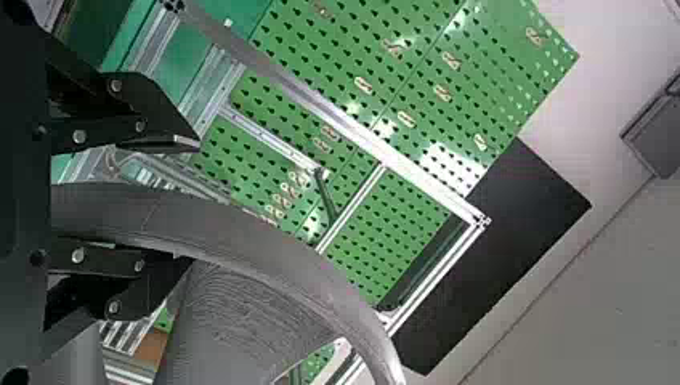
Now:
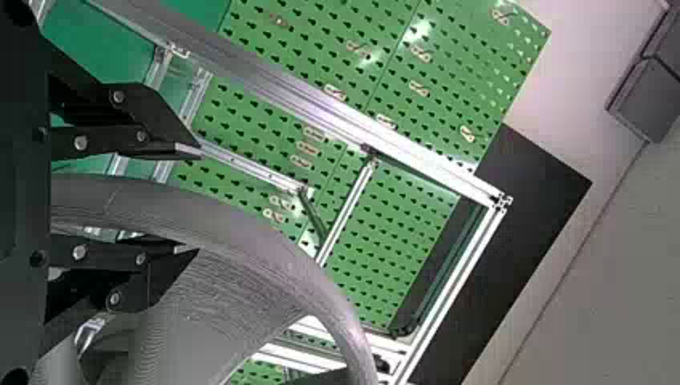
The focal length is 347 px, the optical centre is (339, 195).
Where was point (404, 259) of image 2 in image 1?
[401, 248]
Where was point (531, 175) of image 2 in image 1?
[534, 190]
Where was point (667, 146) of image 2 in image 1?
[672, 183]
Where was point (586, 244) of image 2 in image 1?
[575, 262]
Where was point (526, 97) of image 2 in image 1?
[544, 114]
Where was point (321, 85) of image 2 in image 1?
[352, 77]
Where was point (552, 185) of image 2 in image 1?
[553, 202]
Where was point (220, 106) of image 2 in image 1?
[256, 83]
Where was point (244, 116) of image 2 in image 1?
[277, 95]
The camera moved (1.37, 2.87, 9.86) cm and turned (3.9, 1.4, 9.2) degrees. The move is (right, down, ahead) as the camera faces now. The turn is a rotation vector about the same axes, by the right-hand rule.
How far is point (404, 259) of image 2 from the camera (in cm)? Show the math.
In image 1: (401, 248)
Lens distortion: small
Corrected for the turn = (401, 248) rotated by (-3.9, -1.4, -9.2) degrees = (403, 262)
Shift in y = 262 - 259 = 3 px, too small to triangulate
Estimated depth ~ 133.1 cm
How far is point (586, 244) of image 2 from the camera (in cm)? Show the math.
In image 1: (575, 262)
Lens distortion: small
Corrected for the turn = (575, 262) rotated by (-3.9, -1.4, -9.2) degrees = (575, 247)
Shift in x = 575 - 586 = -11 px
Pixels from centre = 575 - 339 = 236 px
Depth = (focal length * move right - pixels from centre * move ahead) / shift = (347 * 1.37 - 236 * 9.86) / (-11) = (475.39 - 2326.96) / (-11) = -1851.57 / (-11) = 168.3 cm
